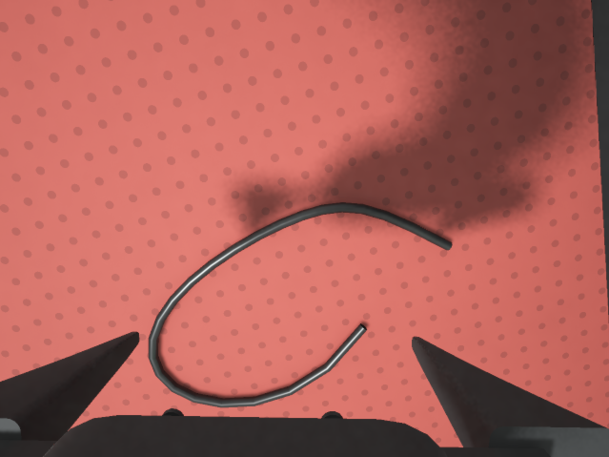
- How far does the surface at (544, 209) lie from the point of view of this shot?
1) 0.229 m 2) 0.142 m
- 1) 0.229 m
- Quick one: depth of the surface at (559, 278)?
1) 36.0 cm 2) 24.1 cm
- 2) 24.1 cm
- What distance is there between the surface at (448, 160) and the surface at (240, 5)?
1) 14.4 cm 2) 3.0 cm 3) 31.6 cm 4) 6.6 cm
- 1) 14.4 cm
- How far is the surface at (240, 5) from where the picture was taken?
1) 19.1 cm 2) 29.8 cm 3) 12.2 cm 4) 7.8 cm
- 1) 19.1 cm
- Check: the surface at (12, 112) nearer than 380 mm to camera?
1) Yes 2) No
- 1) Yes
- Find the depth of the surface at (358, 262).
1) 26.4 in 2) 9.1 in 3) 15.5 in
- 2) 9.1 in
